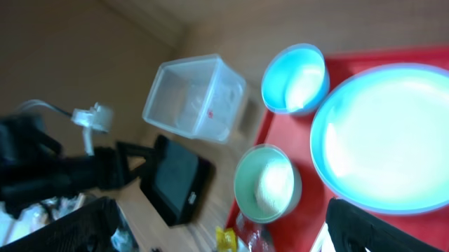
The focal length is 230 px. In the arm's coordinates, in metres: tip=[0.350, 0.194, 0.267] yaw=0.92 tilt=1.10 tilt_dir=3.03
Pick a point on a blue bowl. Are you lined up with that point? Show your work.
Blue bowl: at (295, 81)
Spot straight below the gripper: (385, 225)
Error right in the picture ~ -0.083 m
Error up in the picture ~ 0.251 m
Picture right, in the arm's axes = (cos(yaw), sin(yaw)) = (cos(0.92), sin(0.92)) = (0.606, 0.796)
Picture up, in the arm's axes = (-sin(yaw), cos(yaw)) = (-0.796, 0.606)
Move = error right * picture right + error up * picture up = -0.083 * (0.606, 0.796) + 0.251 * (-0.796, 0.606) = (-0.250, 0.086) m
New position = tip + move = (0.350, 0.194) + (-0.250, 0.086) = (0.100, 0.280) m
Length of the move = sqrt((-0.250)**2 + 0.086**2) = 0.264 m
Lined up (within 0.02 m)? 0.264 >= 0.02, so no
